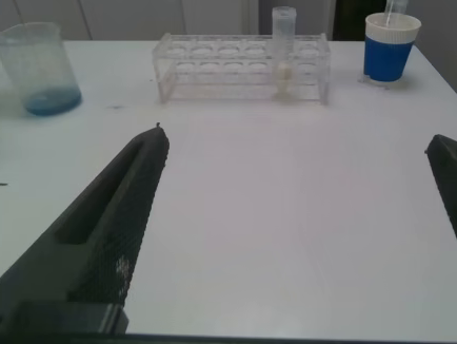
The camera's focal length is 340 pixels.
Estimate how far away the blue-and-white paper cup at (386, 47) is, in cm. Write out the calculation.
Physical size ~ 6.2 cm
Edges: (365, 47), (409, 49)
Size in pixels = sqrt((409 - 365)**2 + (49 - 47)**2) = 44 px
Distance from the camera = focal length * physical size / size in pixels = 340 * 6.2 / 44 = 47.9 cm
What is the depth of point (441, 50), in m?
1.538
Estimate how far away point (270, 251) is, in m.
0.292
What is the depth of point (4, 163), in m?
0.385
